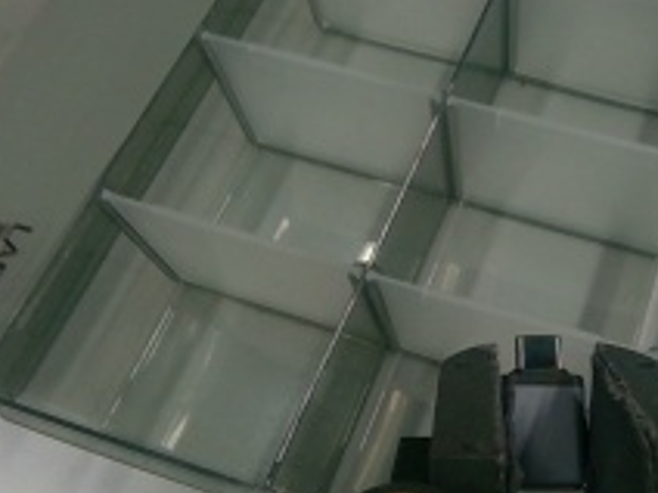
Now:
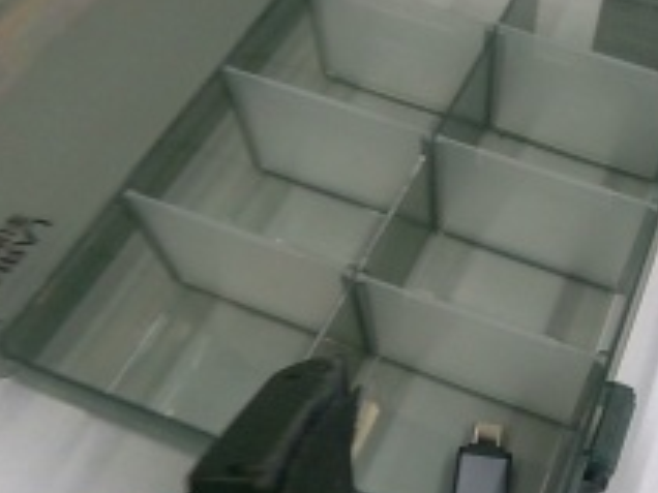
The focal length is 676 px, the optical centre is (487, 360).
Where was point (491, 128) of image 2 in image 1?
[511, 75]
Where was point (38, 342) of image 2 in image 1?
[23, 374]
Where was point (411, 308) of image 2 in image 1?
[429, 306]
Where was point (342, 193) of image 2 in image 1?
[348, 165]
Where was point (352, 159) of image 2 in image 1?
[354, 128]
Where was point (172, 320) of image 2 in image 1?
[178, 318]
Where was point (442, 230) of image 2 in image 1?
[462, 201]
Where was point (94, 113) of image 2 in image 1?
[70, 93]
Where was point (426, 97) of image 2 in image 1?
[434, 45]
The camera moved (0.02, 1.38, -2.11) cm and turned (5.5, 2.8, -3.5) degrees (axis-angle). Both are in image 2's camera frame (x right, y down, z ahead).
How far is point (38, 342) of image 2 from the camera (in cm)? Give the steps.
Match in image 1: (23, 374)
Lens distortion: small
Corrected for the turn = (23, 374) rotated by (-5.5, -2.8, 3.5) degrees = (-32, 410)
Shift in x = -32 - 38 = -70 px
Pixels from centre = -32 - 487 = -519 px
Depth = (focal length * move right - pixels from centre * move ahead) / shift = (676 * 0.02 - (-519) * (-2.11)) / (-70) = (13.52 - 1095.09) / (-70) = -1081.57 / (-70) = 15.5 cm
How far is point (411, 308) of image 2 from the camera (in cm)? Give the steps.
Match in image 1: (429, 306)
Lens distortion: small
Corrected for the turn = (429, 306) rotated by (-5.5, -2.8, 3.5) degrees = (397, 366)
Shift in y = 366 - 308 = 58 px
Pixels from centre = 366 - 360 = 6 px
Depth = (focal length * move down - pixels from centre * move ahead) / shift = (676 * 1.38 - 6 * (-2.11)) / 58 = (932.88 - (-12.66)) / 58 = 945.54 / 58 = 16.3 cm
